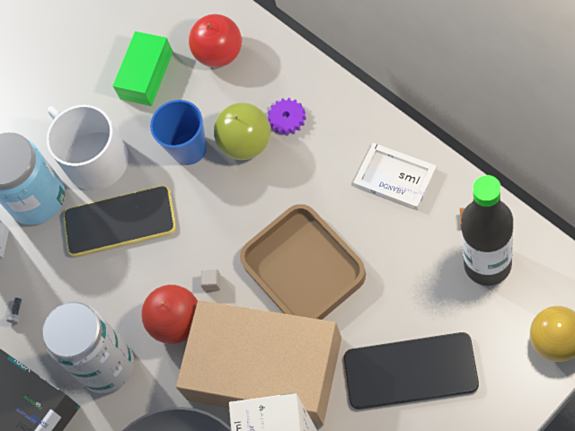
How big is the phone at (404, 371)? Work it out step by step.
Physical size ~ 15.6 cm
Endpoints: (347, 380), (474, 361)
Size in the image = sqrt((474 - 347)**2 + (380 - 361)**2) = 128 px
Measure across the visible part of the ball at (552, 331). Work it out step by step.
Physical size ~ 6.3 cm
Endpoints: (552, 306), (552, 360)
Size in the image = 360 - 306 = 54 px
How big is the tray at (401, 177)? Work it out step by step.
Physical size ~ 9.1 cm
Endpoints: (363, 163), (427, 187)
Size in the image = sqrt((427 - 363)**2 + (187 - 163)**2) = 68 px
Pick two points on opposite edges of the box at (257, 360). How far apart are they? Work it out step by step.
Physical size ~ 18.1 cm
Endpoints: (186, 347), (333, 374)
Size in the image = sqrt((333 - 186)**2 + (374 - 347)**2) = 149 px
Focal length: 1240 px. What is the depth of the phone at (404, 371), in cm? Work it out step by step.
Depth = focal length * physical size / size in the image = 1240 * 15.6 / 128 = 151.1 cm
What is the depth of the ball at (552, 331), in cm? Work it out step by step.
Depth = focal length * physical size / size in the image = 1240 * 6.3 / 54 = 144.7 cm
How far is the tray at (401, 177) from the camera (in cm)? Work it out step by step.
Depth = focal length * physical size / size in the image = 1240 * 9.1 / 68 = 165.9 cm
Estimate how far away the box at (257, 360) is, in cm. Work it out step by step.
Depth = focal length * physical size / size in the image = 1240 * 18.1 / 149 = 150.6 cm
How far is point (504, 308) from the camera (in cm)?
153.8
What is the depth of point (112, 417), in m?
1.560
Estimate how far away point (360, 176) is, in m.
1.626
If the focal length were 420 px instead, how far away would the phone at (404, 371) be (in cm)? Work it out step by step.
Depth = focal length * physical size / size in the image = 420 * 15.6 / 128 = 51.2 cm
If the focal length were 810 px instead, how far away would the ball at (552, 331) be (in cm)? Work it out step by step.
Depth = focal length * physical size / size in the image = 810 * 6.3 / 54 = 94.5 cm
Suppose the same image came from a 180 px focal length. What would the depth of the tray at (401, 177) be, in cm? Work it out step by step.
Depth = focal length * physical size / size in the image = 180 * 9.1 / 68 = 24.1 cm
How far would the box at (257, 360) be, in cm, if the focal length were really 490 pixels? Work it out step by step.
Depth = focal length * physical size / size in the image = 490 * 18.1 / 149 = 59.5 cm
